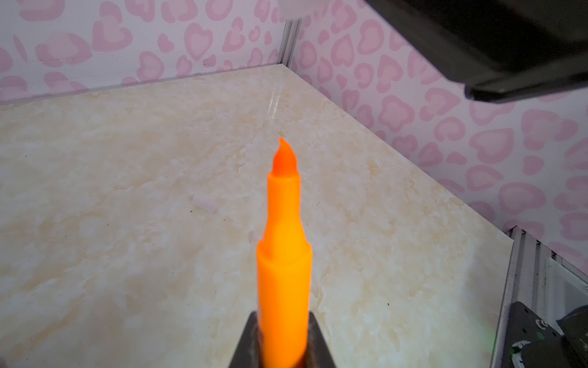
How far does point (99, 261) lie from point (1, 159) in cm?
20.1

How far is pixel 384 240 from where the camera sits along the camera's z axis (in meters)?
0.407

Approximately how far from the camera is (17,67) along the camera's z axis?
35.7cm

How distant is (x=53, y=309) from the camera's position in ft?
0.706

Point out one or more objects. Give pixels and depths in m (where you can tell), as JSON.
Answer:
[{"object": "faint pale tube", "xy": [206, 201], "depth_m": 0.344}, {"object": "orange pen", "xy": [282, 257]}]

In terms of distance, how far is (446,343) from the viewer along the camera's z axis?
1.060 ft

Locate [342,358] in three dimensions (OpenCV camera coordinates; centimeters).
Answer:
(5.4, 18.5, 27.2)

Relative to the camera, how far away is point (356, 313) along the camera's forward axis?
31.0 centimetres

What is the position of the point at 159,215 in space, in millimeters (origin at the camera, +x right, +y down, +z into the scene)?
(-180, 40, 310)

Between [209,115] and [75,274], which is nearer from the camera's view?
[75,274]

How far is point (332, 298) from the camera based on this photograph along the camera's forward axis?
0.313 meters

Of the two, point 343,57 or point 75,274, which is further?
point 343,57

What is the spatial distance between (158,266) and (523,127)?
2.218 feet

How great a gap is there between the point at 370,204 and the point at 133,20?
0.546 metres

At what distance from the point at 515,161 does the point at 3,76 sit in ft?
3.069

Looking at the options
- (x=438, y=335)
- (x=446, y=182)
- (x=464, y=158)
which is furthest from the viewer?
(x=446, y=182)

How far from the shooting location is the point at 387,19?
0.230ft

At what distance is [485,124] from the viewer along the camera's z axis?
1.755 feet
